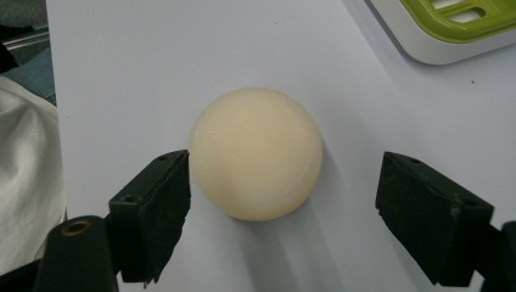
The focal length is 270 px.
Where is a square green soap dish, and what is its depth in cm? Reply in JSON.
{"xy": [447, 31], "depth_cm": 14.5}
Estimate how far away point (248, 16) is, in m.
0.20
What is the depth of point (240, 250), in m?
0.14
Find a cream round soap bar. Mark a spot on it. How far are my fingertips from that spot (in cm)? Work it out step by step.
Where the fingertips would meet: at (278, 161), depth ≈ 11.2 cm
Cream round soap bar: at (257, 144), depth ≈ 11.9 cm
Ahead = object depth - fingertip depth = 11.9 - 11.2 = 0.7 cm
Right of the fingertips ≈ -0.9 cm
Down from the fingertips ≈ -0.7 cm
Total distance = √(ahead² + right² + down²) = √(0.7² + (-0.9)² + (-0.7)²) = 1.3 cm
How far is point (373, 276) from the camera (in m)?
0.13
